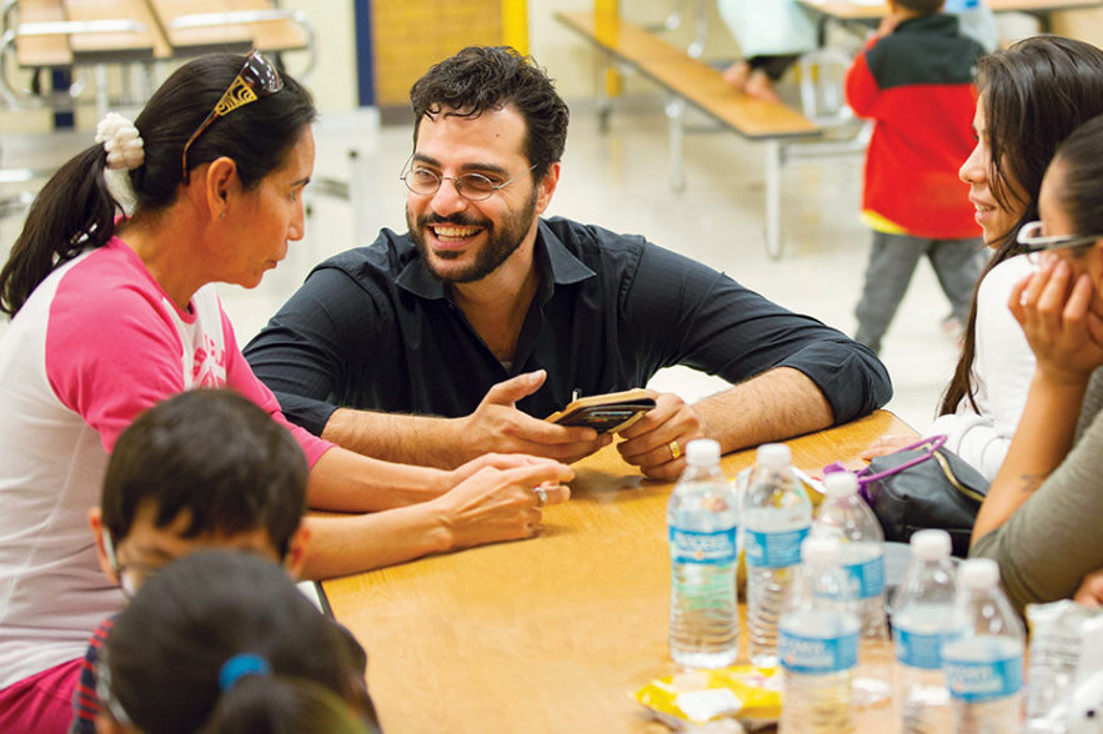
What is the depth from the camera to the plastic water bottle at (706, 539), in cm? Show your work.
Opposite edges: (703, 439), (701, 667)
True size across the line of sight ~ 21.1 cm
Size in the image = sqrt((703 - 701)**2 + (667 - 439)**2) = 228 px
Focal length ~ 3190 px
Depth = focal length * true size / size in the image = 3190 * 21.1 / 228 = 295.2 cm
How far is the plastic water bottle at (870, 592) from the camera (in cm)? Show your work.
Opposite edges: (833, 471), (887, 698)
True size across the line of sight ~ 21.1 cm
Size in the image = sqrt((887 - 833)**2 + (698 - 471)**2) = 233 px
Depth = focal length * true size / size in the image = 3190 * 21.1 / 233 = 288.9 cm
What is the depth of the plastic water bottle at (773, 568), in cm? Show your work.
Opposite edges: (776, 444), (776, 663)
True size across the line of sight ~ 20.2 cm
Size in the image = 663 - 444 = 219 px
Depth = focal length * true size / size in the image = 3190 * 20.2 / 219 = 294.2 cm
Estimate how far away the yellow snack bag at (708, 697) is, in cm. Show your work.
Opposite edges: (634, 696), (781, 696)
True size across the line of sight ~ 13.0 cm
Size in the image = 781 - 634 = 147 px
Depth = focal length * true size / size in the image = 3190 * 13.0 / 147 = 282.1 cm
